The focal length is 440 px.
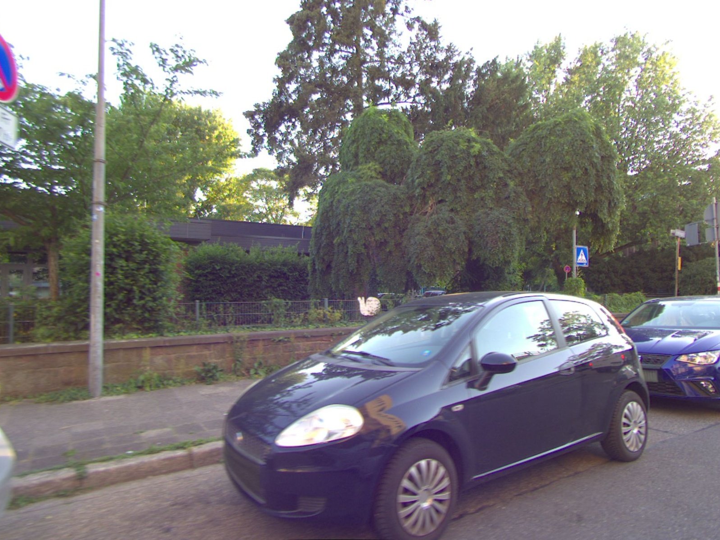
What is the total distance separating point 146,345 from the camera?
246 inches

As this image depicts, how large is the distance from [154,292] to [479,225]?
23.2ft

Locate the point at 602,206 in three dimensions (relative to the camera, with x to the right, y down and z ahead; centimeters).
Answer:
(577, -145, 1080)

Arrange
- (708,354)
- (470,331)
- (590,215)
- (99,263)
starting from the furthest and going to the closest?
1. (590,215)
2. (99,263)
3. (708,354)
4. (470,331)

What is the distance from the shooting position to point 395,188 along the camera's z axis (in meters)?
11.7

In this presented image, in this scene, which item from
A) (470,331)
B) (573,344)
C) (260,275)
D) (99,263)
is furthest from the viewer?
(260,275)

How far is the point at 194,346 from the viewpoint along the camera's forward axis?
665 centimetres

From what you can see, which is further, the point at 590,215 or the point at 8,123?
the point at 590,215

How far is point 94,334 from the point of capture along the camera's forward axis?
5729 millimetres

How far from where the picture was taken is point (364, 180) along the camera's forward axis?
1221 centimetres

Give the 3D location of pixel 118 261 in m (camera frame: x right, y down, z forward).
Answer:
(-3.63, -0.13, 6.50)

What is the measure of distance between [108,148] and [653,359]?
9.37m

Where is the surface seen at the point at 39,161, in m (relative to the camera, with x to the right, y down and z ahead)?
(-6.17, -2.01, 8.29)

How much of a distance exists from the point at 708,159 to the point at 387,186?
27450mm

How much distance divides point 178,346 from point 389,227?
6.28m

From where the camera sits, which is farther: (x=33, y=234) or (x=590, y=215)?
(x=590, y=215)

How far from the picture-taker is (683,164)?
26225 millimetres

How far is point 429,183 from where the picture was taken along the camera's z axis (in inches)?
438

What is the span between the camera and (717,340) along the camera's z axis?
5.59 meters

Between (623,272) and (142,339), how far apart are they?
3267 cm

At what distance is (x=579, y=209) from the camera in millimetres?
12135

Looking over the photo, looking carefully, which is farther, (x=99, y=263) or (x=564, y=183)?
(x=564, y=183)

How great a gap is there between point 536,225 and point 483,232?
2.55 metres
